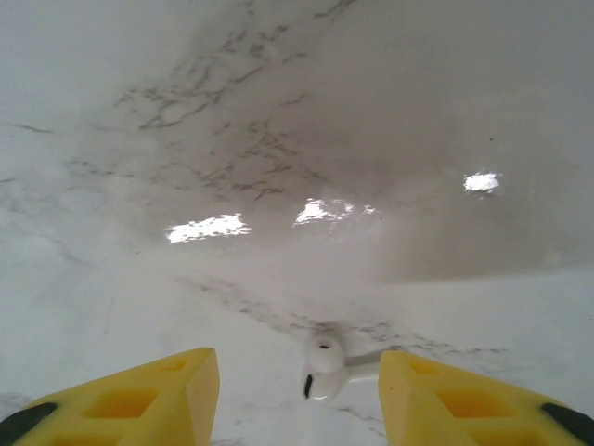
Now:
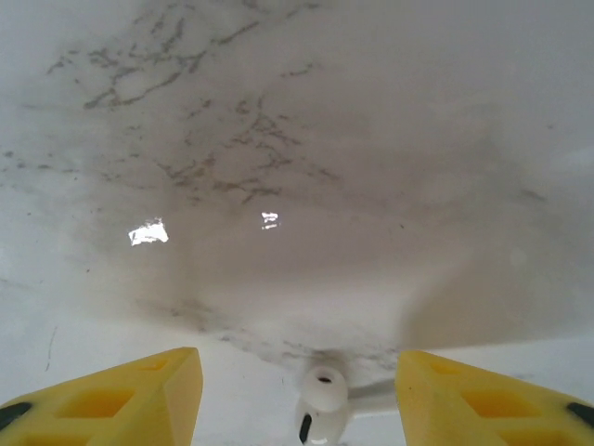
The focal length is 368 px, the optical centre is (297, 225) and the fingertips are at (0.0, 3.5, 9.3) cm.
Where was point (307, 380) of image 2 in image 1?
[310, 347]
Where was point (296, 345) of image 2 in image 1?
[301, 317]
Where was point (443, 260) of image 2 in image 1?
[416, 246]
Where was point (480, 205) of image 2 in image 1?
[442, 201]
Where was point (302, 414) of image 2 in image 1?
[305, 375]
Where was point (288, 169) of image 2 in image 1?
[288, 173]
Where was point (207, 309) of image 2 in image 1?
[229, 285]
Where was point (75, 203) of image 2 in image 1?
[131, 200]
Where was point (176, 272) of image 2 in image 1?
[206, 255]
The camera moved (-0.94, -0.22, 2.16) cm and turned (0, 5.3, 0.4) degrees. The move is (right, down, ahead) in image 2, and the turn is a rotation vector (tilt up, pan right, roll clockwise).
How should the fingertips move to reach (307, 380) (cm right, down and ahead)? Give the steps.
Same point in image 1: (310, 347)
Lens distortion: small
With the camera's turn undone = (310, 347) rotated by (0, -5.3, -0.4) degrees = (277, 347)
Parallax in y = 347 − 380 = -33 px
Pixels from centre = 347 − 225 = 122 px
Depth = (focal length × move down − pixels from centre × move ahead) ÷ parallax = (368 × (-0.22) − 122 × 2.16) ÷ (-33) = (-80.96 − 263.52) ÷ (-33) = -344.48 ÷ (-33) = 10.4 cm
Right of the camera = (x − centre x) × depth ÷ focal length = (307 − 297) × 10.4 ÷ 368 = 0.3 cm
Down from the camera = (y − centre y) × depth ÷ focal length = (380 − 225) × 10.4 ÷ 368 = 4.4 cm
From the fingertips = (right, down, depth) − fingertips = (0.3, 4.4, 10.4) − (0.0, 3.5, 9.3) = (0.3, 0.9, 1.1) cm
Between the fingers? maybe
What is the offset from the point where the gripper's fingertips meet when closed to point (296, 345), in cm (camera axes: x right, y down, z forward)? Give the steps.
Same point in image 1: (301, 317)
Lens distortion: small
With the camera's turn undone = (301, 317) rotated by (0, -5.3, -0.4) degrees = (268, 317)
Parallax in x = 268 − 296 = -28 px
Pixels from centre = 268 − 297 = -29 px
Depth = (focal length × move right − pixels from centre × move ahead) ÷ parallax = (368 × (-0.94) − (-29) × 2.16) ÷ (-28) = (-345.92 − (-62.64)) ÷ (-28) = -283.28 ÷ (-28) = 10.1 cm
Right of the camera = (x − centre x) × depth ÷ focal length = (296 − 297) × 10.1 ÷ 368 = 0.0 cm
Down from the camera = (y − centre y) × depth ÷ focal length = (345 − 225) × 10.1 ÷ 368 = 3.3 cm
From the fingertips = (right, down, depth) − fingertips = (0.0, 3.3, 10.1) − (0.0, 3.5, 9.3) = (0.0, -0.2, 0.8) cm
Between the fingers? maybe
